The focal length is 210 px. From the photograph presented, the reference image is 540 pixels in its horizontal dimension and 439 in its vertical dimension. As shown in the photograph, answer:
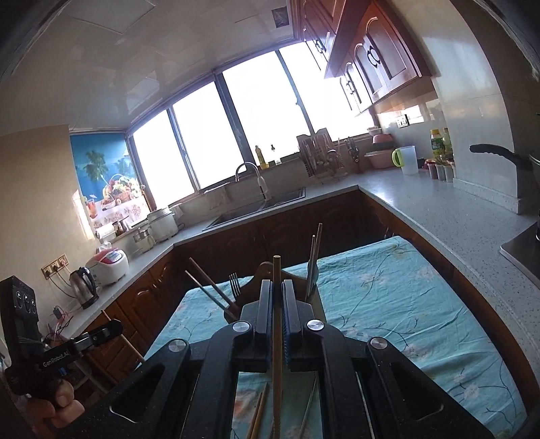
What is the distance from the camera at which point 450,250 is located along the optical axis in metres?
0.331

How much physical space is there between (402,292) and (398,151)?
36.44 inches

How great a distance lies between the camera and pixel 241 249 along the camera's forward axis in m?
1.445

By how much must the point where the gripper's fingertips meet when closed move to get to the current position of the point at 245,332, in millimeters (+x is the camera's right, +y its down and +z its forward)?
(-12, 1, -58)

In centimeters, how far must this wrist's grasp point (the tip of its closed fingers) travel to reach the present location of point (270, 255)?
130.6

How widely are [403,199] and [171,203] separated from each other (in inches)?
86.44

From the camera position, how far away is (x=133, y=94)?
1342 millimetres

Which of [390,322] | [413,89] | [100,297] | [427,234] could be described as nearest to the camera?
[390,322]

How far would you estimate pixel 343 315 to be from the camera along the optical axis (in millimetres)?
388

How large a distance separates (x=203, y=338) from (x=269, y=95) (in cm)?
200.8

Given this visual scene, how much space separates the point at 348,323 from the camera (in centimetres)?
36.5

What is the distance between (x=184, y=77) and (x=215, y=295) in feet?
6.980

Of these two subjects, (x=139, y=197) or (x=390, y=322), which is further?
(x=139, y=197)

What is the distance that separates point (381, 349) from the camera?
5.7 cm

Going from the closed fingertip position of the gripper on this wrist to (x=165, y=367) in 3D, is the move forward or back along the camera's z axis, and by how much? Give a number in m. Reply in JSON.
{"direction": "back", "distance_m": 0.080}

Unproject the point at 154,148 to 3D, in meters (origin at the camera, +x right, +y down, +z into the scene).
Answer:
(-1.394, -0.977, 1.995)

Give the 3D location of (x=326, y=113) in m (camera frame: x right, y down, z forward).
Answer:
(0.487, -1.098, 1.674)

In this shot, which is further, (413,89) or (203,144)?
(203,144)

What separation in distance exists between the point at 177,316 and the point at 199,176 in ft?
5.836

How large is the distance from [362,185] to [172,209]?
1.773 meters

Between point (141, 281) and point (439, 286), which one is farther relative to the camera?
point (141, 281)

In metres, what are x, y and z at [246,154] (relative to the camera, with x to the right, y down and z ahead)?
(-0.268, -0.743, 1.903)

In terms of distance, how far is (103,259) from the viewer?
0.986 metres

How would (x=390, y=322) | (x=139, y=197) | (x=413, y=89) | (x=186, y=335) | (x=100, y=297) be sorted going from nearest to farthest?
(x=390, y=322)
(x=186, y=335)
(x=413, y=89)
(x=100, y=297)
(x=139, y=197)

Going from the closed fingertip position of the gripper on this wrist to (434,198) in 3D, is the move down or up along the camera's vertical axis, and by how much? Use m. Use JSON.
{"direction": "up", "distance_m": 0.157}

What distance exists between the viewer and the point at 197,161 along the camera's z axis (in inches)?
79.35

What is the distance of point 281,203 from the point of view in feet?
4.547
